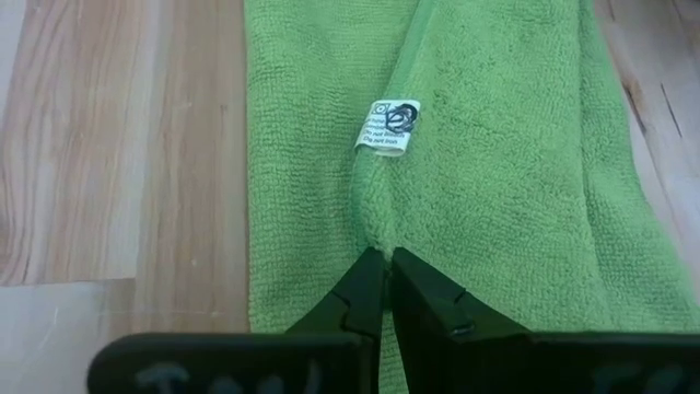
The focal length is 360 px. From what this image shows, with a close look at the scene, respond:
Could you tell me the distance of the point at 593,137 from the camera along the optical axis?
0.491 ft

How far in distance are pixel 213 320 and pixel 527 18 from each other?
0.580 ft

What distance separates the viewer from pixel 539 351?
3.5 cm

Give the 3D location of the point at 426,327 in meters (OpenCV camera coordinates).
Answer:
(0.014, 0.025, 0.069)

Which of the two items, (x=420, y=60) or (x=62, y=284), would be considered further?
(x=420, y=60)

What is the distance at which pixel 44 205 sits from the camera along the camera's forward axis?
0.355 ft

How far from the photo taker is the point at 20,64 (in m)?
0.119

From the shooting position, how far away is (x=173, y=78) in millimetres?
128

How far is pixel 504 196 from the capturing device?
5.21 inches

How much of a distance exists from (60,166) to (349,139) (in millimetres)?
95

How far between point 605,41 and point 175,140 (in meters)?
0.206

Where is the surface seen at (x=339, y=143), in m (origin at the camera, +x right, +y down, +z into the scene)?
(-0.004, -0.020, 0.130)

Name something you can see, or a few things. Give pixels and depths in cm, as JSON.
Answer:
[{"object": "white label", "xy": [391, 125], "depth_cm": 12.6}]

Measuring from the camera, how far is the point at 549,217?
132 mm

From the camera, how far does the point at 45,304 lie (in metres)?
0.101

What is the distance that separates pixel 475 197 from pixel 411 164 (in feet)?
0.087

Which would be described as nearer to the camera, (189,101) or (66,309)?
(66,309)
